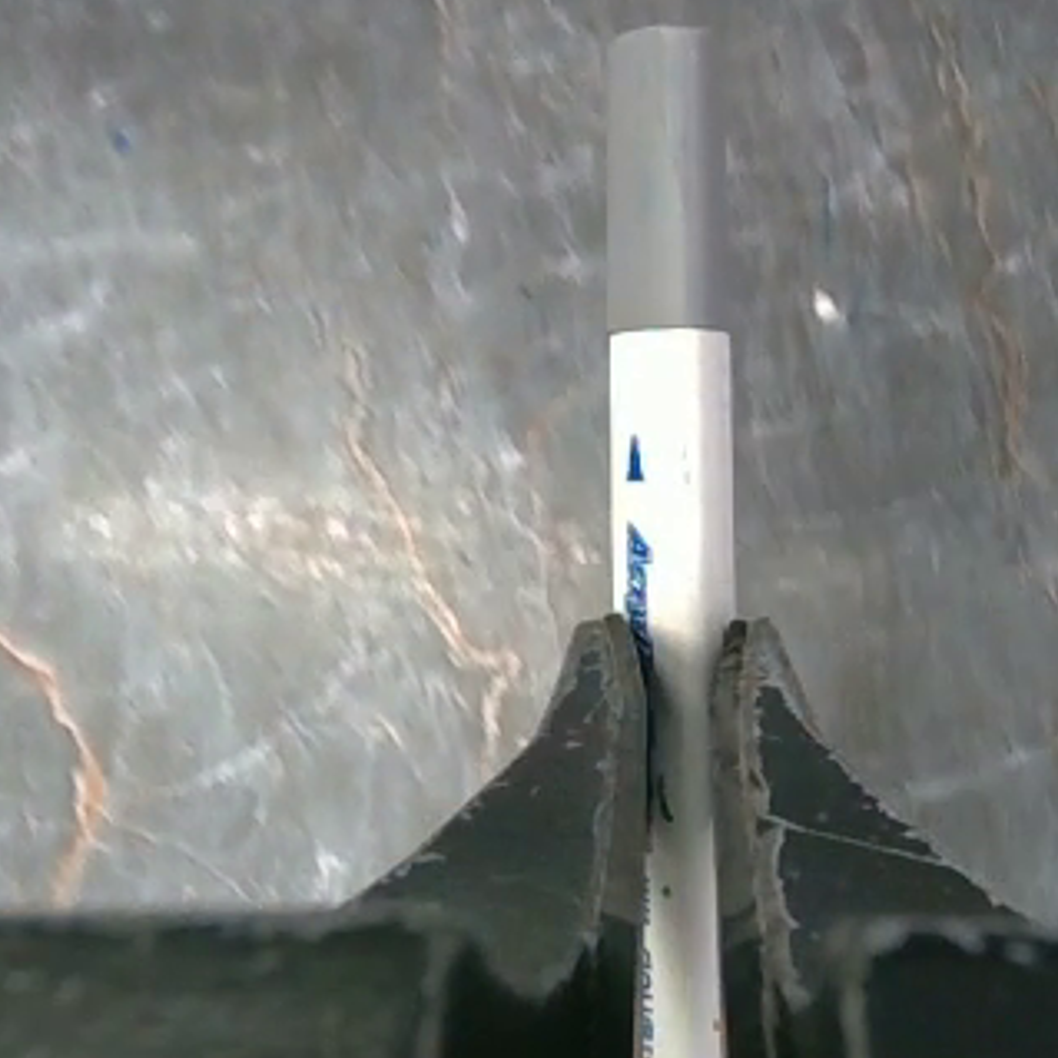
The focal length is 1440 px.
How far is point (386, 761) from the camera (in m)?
0.223
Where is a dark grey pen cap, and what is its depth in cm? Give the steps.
Location: (658, 104)
Opposite edges: (668, 28), (668, 326)
Size in pixels = 326 - 28 = 298 px
True size ≈ 2.9 cm
Distance = focal length × true size / size in pixels = 1440 × 2.9 / 298 = 14.0 cm
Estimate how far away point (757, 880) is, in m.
0.082
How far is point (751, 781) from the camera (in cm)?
9.9
